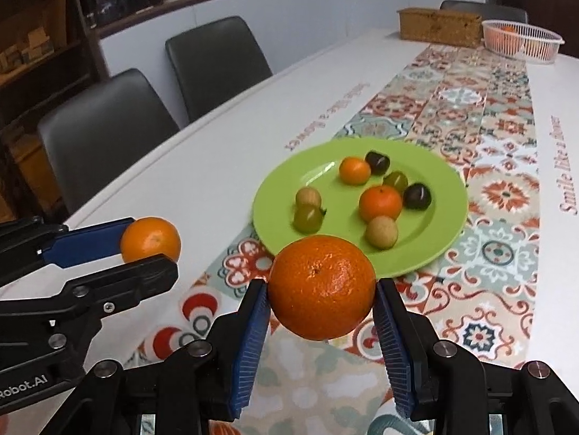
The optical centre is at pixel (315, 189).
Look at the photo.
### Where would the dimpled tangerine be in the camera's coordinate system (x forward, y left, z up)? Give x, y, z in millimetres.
106, 0, -30

